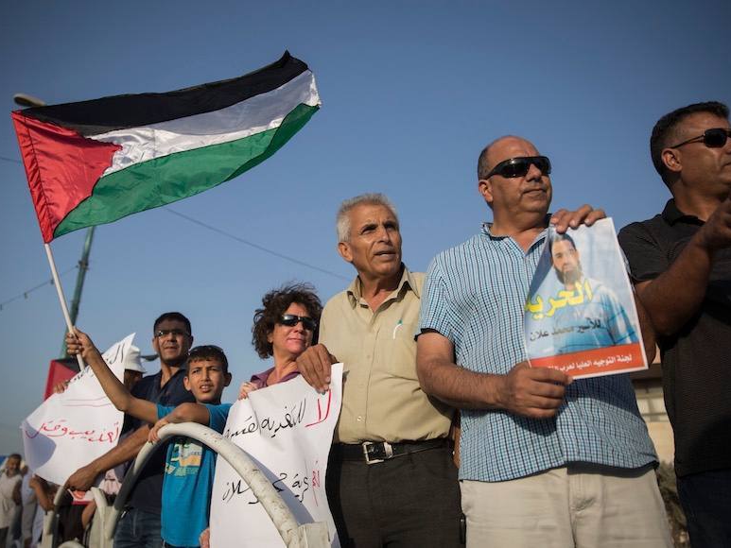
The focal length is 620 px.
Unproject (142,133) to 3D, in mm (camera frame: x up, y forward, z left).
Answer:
(1156, 5178, 1836)

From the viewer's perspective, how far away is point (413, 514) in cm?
260

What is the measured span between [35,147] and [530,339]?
4.46 meters

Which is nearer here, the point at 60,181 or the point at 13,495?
the point at 60,181

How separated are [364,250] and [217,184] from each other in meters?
2.19

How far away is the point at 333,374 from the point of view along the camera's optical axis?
287 centimetres

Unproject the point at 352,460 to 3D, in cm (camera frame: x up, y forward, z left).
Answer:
(-85, 283, 6)

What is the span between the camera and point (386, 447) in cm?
273

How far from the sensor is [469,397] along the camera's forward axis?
2.25 m

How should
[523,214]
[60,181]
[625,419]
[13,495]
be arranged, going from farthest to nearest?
[13,495] → [60,181] → [523,214] → [625,419]

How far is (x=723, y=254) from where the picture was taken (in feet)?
7.65

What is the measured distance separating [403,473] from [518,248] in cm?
108

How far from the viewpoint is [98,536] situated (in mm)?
3605

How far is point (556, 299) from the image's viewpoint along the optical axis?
2.02 metres

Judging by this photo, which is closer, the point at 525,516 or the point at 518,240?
the point at 525,516

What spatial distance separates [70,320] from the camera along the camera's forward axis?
4.29 m

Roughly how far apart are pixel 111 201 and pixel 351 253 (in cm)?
248

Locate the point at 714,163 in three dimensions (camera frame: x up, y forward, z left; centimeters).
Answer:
(45, 249, -141)

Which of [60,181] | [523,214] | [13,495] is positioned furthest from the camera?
[13,495]

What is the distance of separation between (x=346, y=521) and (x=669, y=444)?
35.3 ft

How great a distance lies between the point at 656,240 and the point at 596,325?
32.2 inches

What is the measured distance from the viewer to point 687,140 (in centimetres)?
257

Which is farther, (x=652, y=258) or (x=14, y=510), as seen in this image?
(x=14, y=510)
